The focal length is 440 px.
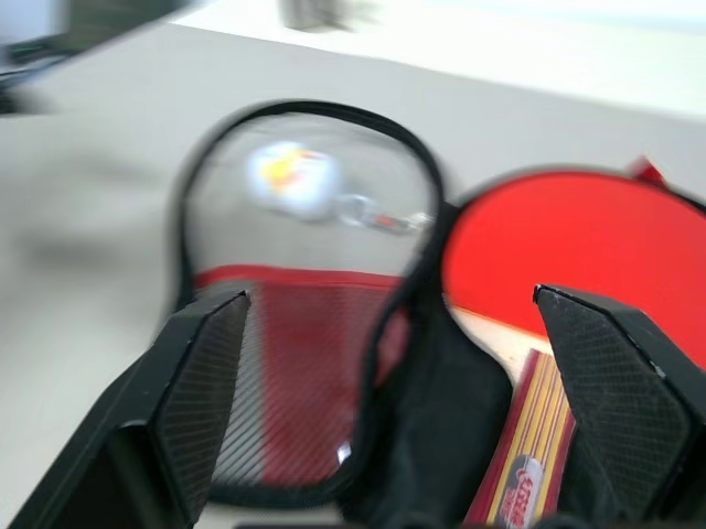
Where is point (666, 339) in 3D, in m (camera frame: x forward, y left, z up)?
(0.071, -0.053, -0.013)

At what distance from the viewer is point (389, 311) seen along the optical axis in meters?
0.229

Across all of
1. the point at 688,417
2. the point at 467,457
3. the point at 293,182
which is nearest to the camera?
the point at 688,417

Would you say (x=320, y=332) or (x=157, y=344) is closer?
(x=157, y=344)

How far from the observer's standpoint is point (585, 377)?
84mm

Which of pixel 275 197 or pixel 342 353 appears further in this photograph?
pixel 275 197

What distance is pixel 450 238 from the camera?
264mm

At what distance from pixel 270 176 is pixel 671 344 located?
252 millimetres

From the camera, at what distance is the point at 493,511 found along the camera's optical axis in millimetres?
175

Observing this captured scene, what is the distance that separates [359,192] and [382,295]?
0.305 feet

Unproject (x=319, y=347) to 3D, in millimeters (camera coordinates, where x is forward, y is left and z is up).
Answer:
(219, 14, -42)

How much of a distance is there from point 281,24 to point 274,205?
14.24 inches

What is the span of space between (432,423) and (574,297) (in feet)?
0.411

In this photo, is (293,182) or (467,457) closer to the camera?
(467,457)

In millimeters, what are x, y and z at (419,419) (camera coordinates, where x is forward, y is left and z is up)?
(197, -33, -71)

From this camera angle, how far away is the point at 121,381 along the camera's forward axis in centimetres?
6.5

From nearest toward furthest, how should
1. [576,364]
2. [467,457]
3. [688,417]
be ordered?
[688,417]
[576,364]
[467,457]

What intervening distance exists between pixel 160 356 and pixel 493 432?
0.168 metres

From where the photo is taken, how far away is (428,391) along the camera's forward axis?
0.206 m

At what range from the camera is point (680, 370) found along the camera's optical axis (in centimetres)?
6.4

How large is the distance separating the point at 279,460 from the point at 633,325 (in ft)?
0.509

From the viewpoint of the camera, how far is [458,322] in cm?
23.0

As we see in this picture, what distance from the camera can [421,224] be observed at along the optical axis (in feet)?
0.908
